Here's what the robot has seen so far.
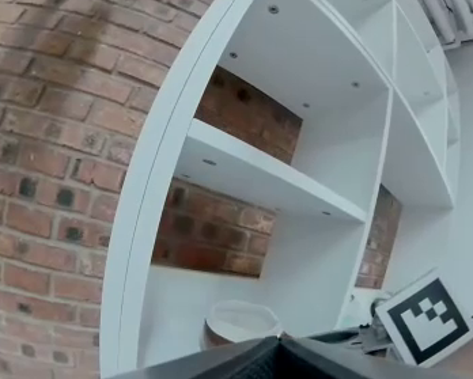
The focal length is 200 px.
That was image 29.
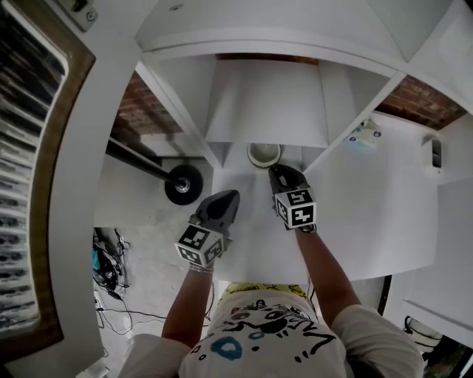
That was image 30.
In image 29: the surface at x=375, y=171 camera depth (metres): 0.27
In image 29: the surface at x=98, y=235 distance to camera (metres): 0.38
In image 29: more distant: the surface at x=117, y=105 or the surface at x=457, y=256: surface at x=457, y=256
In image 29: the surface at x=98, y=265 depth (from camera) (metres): 0.38
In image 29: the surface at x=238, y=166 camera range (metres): 0.20
